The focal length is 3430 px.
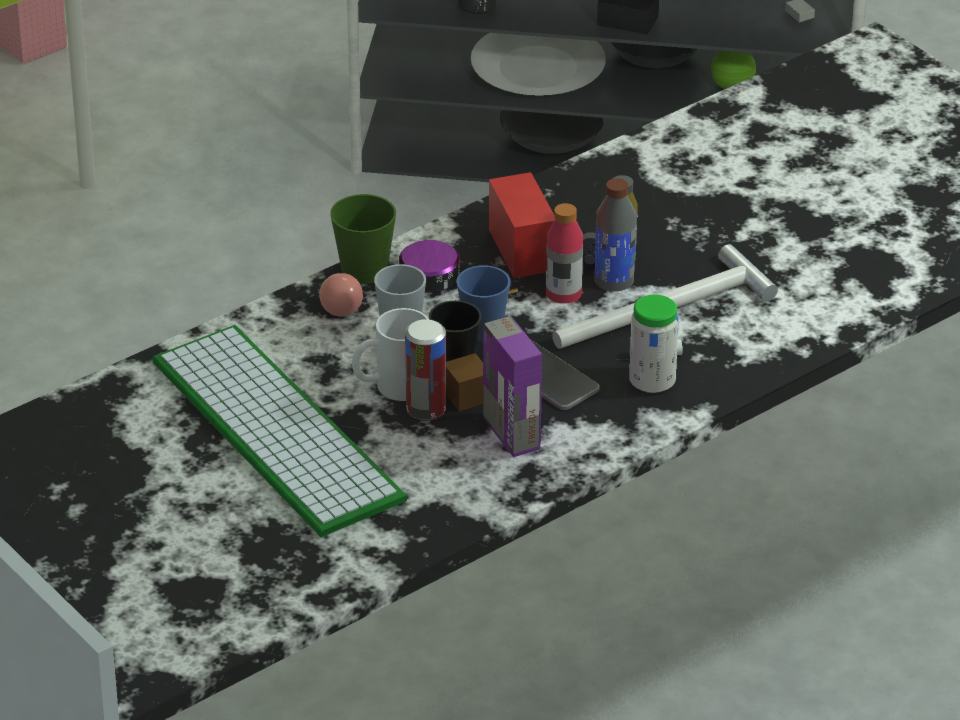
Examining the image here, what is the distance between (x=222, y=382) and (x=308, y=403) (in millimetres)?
125

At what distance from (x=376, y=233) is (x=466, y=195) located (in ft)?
4.569

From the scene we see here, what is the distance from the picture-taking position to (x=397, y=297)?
4.596m

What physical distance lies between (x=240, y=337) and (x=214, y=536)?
39.4 centimetres

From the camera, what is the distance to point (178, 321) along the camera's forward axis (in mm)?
5806

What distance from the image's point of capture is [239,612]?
4.242 metres

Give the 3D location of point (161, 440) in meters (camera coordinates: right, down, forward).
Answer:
(-0.419, 0.106, 4.508)

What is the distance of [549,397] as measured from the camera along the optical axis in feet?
14.991

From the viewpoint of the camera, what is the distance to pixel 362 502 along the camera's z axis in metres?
4.383

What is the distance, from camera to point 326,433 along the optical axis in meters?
4.498

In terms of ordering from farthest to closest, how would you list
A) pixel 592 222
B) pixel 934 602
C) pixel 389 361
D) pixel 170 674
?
pixel 934 602
pixel 592 222
pixel 389 361
pixel 170 674

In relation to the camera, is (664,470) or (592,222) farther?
(664,470)

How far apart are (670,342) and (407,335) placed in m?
0.354

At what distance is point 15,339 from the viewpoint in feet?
18.915

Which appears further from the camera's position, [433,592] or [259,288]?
[259,288]

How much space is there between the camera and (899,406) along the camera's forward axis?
562.9 centimetres

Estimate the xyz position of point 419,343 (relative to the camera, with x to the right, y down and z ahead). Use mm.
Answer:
(-79, -21, 4461)
